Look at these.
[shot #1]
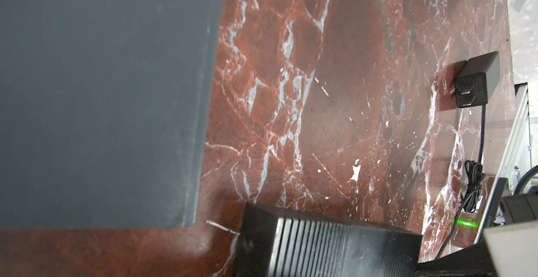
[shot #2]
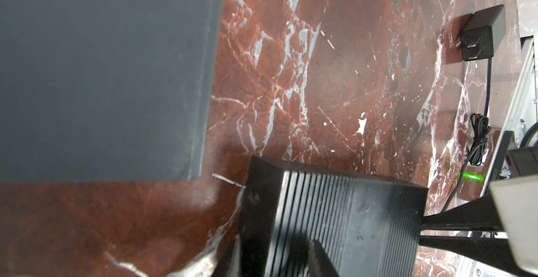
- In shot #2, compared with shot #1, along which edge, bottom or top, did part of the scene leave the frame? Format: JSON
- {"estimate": "top"}
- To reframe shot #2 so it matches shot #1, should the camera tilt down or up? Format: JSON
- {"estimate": "up"}
